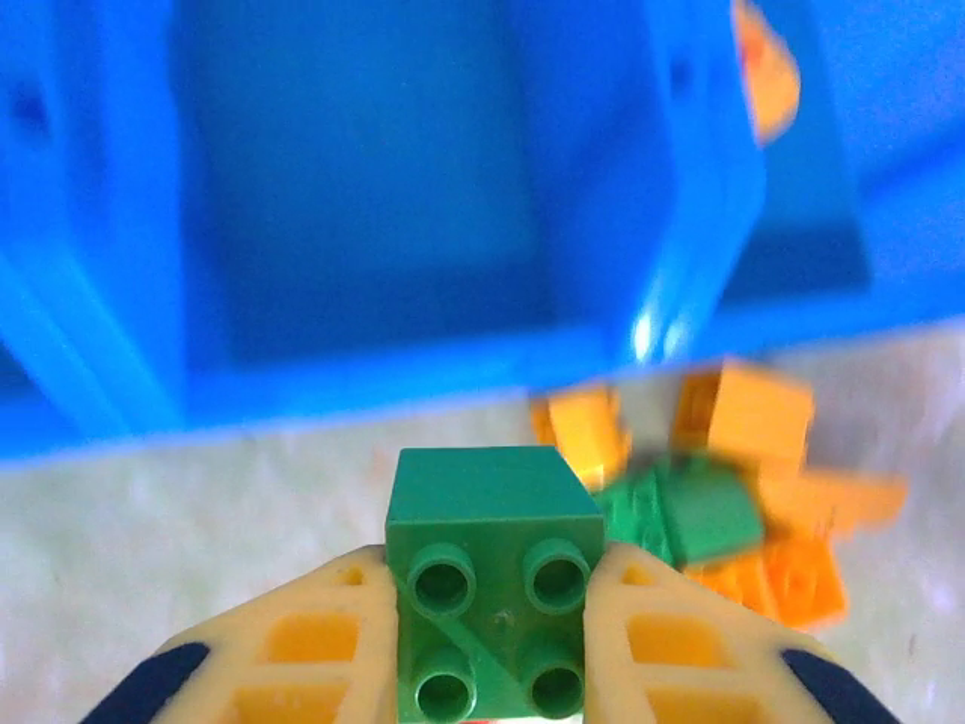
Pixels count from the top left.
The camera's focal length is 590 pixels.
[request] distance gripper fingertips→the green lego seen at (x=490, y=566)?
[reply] Close to 0.5 in.
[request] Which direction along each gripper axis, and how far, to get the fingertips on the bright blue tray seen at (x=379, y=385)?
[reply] Go 1.3 in left, 0.8 in down and 3.2 in forward.
